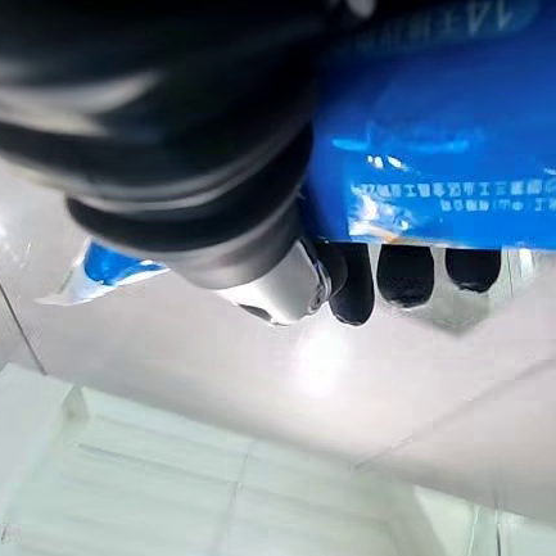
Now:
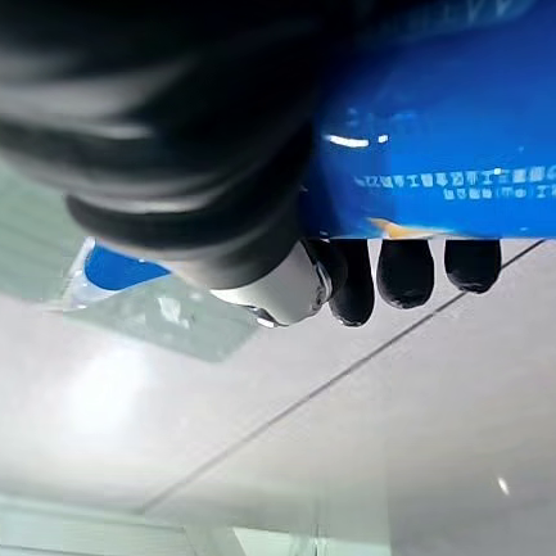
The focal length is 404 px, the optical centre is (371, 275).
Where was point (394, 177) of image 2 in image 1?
moved
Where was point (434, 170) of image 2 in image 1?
moved
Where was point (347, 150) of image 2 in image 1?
moved
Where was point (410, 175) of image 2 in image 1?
moved
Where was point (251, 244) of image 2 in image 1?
on the gripper
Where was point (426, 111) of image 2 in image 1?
moved
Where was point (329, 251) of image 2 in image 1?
on the gripper
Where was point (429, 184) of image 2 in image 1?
moved
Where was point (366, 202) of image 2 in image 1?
moved
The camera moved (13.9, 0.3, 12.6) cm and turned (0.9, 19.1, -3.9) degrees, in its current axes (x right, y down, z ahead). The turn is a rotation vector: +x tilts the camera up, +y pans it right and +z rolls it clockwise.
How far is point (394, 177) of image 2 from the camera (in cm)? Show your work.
Match in image 1: it moved, so can't triangulate
Estimated depth ≈ 9.2 cm
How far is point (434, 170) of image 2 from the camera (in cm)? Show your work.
Match in image 1: it moved, so can't triangulate
Estimated depth ≈ 8.7 cm
